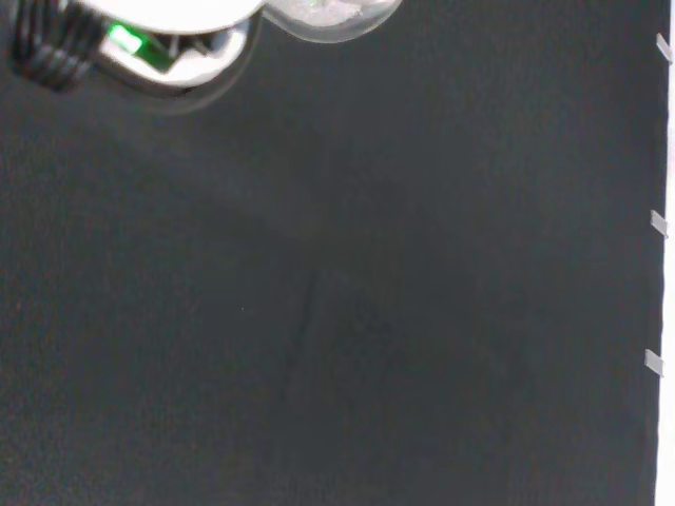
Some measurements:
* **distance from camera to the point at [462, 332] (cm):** 48
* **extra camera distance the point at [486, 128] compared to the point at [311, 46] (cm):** 13
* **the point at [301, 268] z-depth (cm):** 38
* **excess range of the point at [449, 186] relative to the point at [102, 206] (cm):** 19
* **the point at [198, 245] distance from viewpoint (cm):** 34
